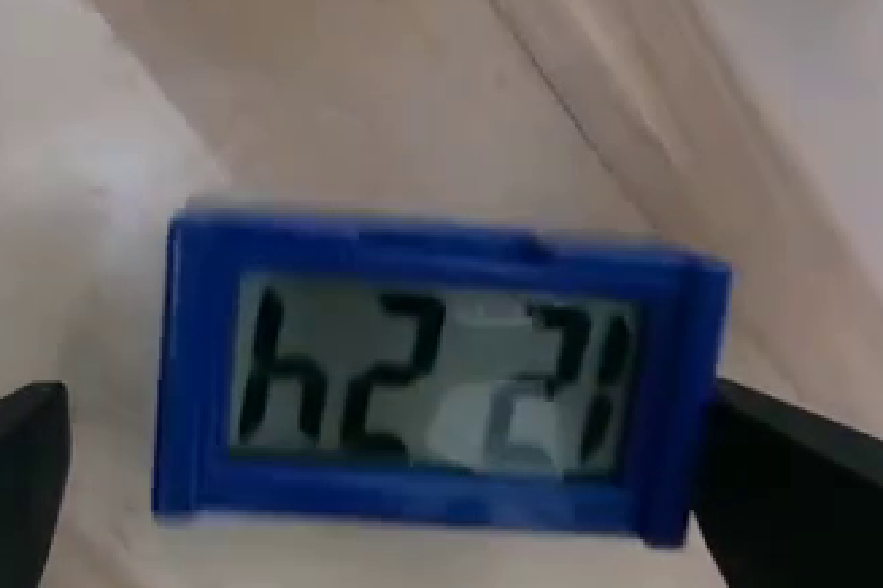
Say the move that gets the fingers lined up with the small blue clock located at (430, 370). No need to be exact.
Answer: 0 cm right; 1 cm up
